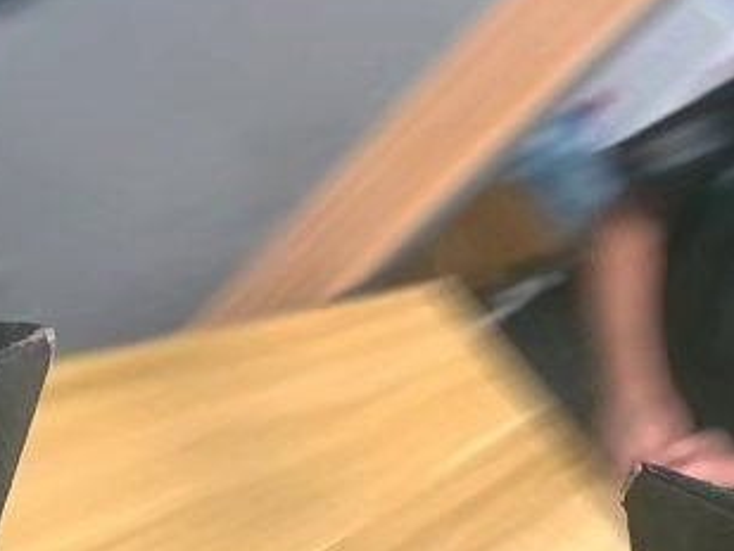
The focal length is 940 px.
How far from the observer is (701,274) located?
1001 millimetres

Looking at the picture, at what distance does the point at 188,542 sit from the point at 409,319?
229mm

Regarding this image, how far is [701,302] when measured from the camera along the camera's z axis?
99.8 cm

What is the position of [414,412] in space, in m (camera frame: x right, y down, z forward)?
(0.020, 0.060, 0.412)

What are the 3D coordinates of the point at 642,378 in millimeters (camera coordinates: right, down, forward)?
(279, 107, 983)

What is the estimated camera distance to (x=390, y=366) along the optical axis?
435mm

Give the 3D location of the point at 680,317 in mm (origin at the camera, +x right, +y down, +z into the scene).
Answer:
(319, 44, 996)

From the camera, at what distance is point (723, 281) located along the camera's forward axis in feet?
3.282

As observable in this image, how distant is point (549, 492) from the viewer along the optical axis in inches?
16.51

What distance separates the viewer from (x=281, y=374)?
388 mm

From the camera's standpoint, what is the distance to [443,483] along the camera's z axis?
377 mm

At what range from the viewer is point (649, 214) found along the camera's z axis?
1000mm

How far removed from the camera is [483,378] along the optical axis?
47.1 centimetres
